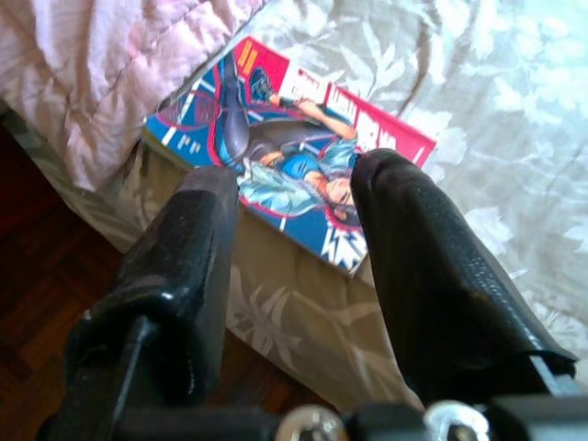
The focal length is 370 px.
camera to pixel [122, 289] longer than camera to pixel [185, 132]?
No.
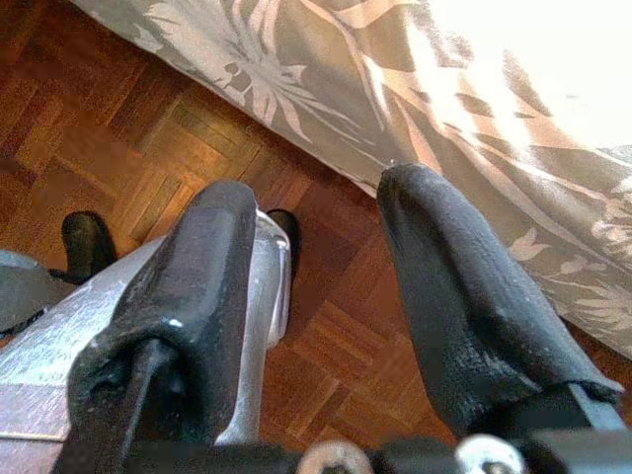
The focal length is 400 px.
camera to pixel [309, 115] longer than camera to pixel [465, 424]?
Yes.
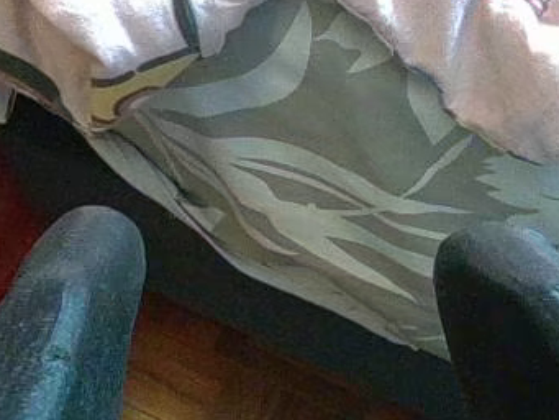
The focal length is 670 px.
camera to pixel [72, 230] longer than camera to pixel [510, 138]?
No.
